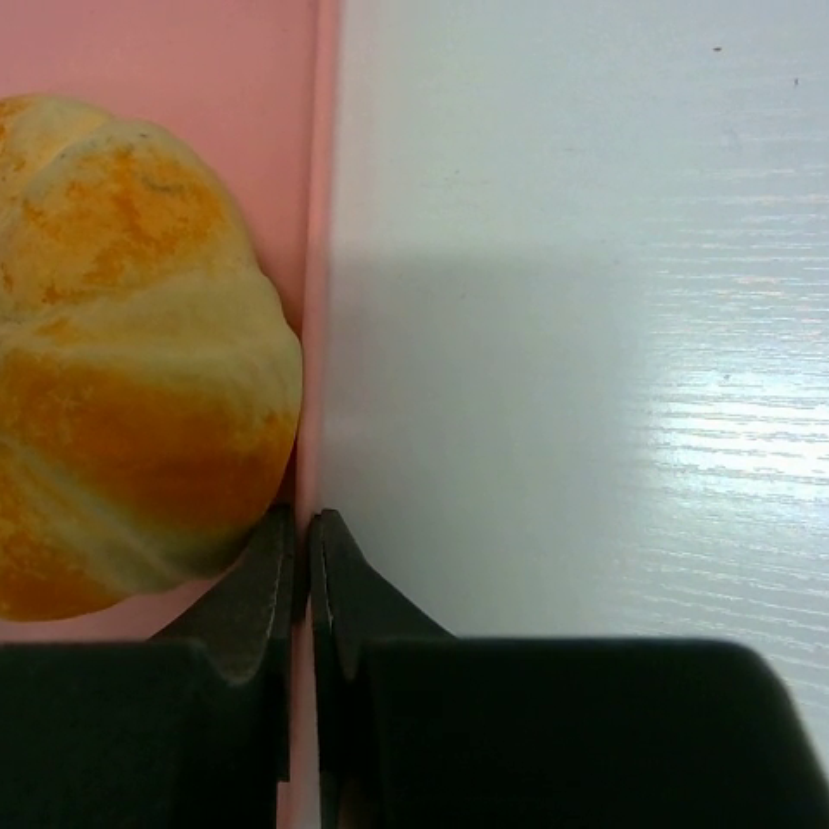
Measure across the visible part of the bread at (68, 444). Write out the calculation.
Physical size: about 8.7 cm
Endpoints: (22, 619), (153, 125)
Size in pixels = sqrt((153 - 22)^2 + (619 - 125)^2) = 511 px
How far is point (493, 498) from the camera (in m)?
0.141
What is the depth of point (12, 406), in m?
0.101
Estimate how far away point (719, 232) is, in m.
0.126
